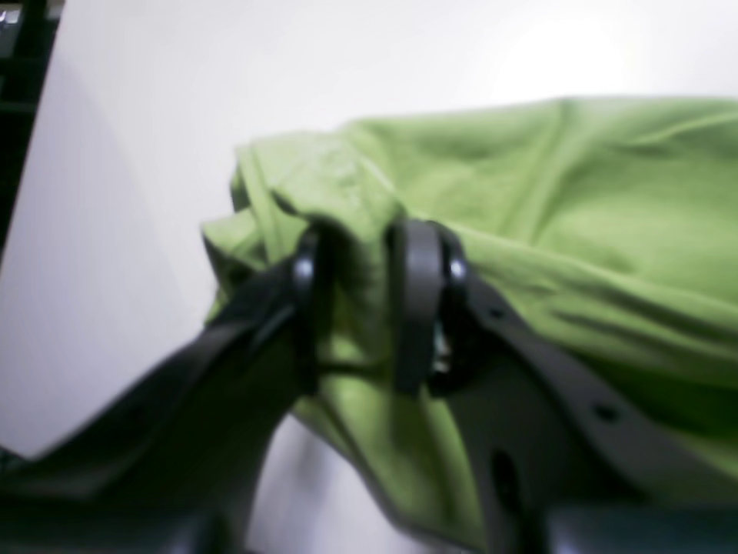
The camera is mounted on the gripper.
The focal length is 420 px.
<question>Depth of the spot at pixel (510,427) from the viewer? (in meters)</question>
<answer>0.075 m from the camera.</answer>
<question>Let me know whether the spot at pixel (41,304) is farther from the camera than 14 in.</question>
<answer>no</answer>
